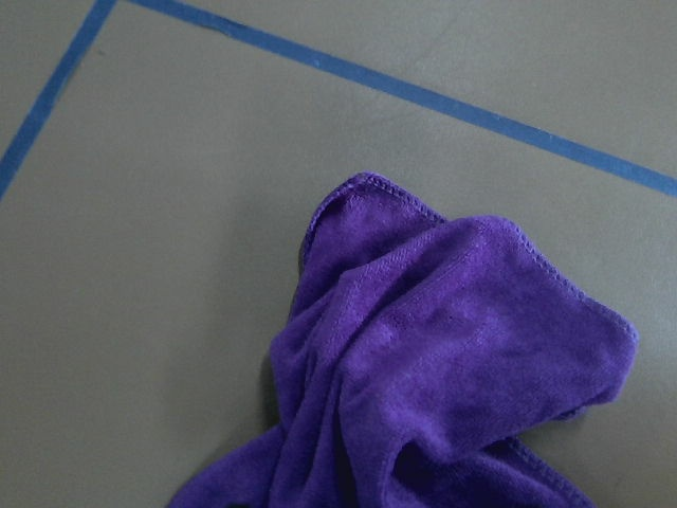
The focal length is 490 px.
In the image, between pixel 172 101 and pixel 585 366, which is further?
pixel 172 101

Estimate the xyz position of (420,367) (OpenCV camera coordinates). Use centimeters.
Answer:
(3.1, 4.4, 18.7)

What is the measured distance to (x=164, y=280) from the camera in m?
0.220

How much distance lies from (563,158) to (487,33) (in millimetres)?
80

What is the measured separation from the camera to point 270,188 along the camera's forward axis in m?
0.234

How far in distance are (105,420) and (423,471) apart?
13.2cm

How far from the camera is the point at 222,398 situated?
0.690 feet

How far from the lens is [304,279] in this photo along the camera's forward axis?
0.218 meters

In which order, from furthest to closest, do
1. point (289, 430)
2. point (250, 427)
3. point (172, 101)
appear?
point (172, 101)
point (250, 427)
point (289, 430)

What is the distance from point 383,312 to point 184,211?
4.08 inches

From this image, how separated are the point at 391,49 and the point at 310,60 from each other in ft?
0.144

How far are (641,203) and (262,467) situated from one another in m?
0.222

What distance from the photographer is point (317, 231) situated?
0.223 meters

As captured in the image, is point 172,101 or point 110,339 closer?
point 110,339

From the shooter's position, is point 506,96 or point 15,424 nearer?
point 15,424

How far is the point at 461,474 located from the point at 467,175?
0.137 meters

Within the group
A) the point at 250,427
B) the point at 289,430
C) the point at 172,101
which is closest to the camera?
the point at 289,430

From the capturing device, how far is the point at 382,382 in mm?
181

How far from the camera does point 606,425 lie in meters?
0.222

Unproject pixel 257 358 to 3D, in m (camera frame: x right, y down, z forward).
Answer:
(-0.036, 0.047, 0.216)

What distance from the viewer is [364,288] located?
0.669 ft

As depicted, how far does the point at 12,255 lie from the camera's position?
217mm

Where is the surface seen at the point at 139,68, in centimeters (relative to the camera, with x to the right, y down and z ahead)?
(-10.0, -9.2, 24.3)
